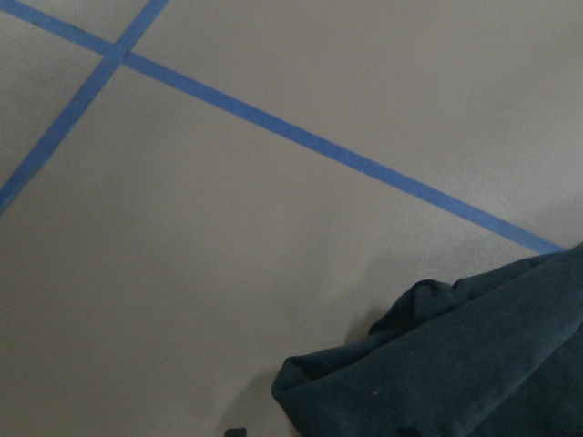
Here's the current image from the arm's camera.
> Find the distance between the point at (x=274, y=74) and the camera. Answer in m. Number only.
0.253
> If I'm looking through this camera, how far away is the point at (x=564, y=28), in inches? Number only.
12.1
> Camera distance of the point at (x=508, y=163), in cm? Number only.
25.8
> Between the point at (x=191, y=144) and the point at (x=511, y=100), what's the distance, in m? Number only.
0.205
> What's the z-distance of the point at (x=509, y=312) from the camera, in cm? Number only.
21.2
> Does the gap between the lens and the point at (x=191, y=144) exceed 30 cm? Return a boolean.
false
